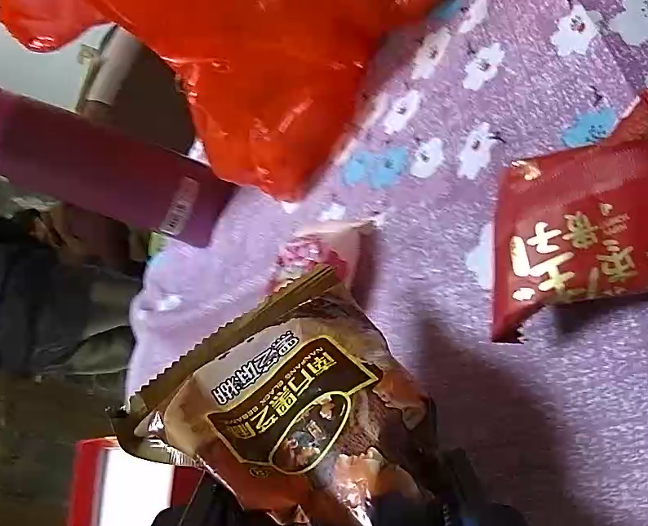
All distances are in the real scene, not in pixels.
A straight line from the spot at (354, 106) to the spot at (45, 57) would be 2816 mm long.
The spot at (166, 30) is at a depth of 218 mm.
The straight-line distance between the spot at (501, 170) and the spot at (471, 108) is 36 mm.
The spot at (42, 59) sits 2340 mm from the camera.
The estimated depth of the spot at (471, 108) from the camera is 177 mm.
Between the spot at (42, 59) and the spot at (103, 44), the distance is 1424 mm.
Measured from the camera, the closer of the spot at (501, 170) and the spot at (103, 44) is the spot at (501, 170).
